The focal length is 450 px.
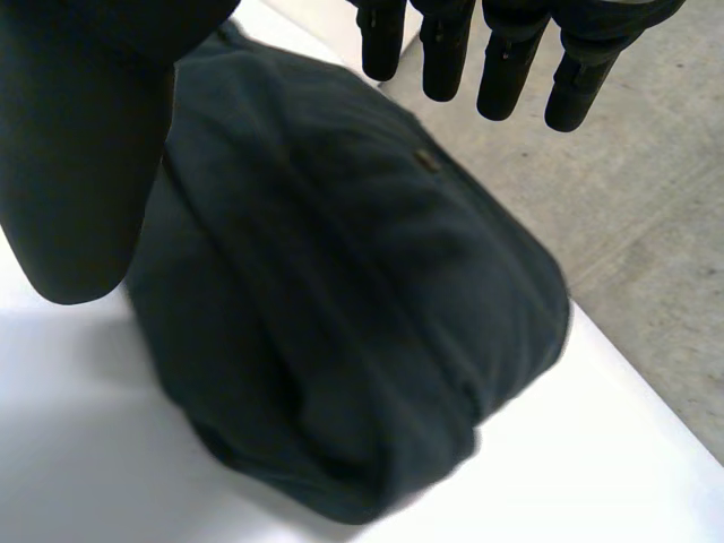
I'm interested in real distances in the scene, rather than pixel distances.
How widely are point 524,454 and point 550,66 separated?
27.37 inches

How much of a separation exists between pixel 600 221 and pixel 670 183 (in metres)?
0.10

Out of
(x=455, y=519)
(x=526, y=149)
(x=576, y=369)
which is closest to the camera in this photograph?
(x=455, y=519)

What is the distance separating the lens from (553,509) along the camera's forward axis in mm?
217

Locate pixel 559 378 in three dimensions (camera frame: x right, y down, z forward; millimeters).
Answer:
(161, 88, 354)

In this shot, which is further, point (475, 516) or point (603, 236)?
point (603, 236)

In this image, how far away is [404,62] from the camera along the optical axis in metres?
0.92

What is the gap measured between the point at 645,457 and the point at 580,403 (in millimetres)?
77

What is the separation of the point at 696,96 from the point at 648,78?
0.224 feet

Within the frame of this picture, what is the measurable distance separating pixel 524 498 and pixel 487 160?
66.5 centimetres

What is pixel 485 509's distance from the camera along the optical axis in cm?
18.7

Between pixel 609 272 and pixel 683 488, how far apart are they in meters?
0.34

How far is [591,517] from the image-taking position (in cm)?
23.5

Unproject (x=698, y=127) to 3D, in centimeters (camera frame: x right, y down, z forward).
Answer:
(45.6, -18.9, 59.1)

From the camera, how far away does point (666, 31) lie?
2.050 ft

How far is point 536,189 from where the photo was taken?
723mm

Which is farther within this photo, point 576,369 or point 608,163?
point 608,163

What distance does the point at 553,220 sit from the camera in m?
0.70

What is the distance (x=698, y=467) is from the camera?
17.80 inches

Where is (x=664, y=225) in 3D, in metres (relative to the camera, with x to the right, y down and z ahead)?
(0.420, -0.058, 0.605)

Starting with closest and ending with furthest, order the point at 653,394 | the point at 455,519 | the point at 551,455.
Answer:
the point at 455,519
the point at 551,455
the point at 653,394

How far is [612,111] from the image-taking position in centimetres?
66.0

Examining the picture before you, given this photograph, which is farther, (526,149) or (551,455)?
(526,149)
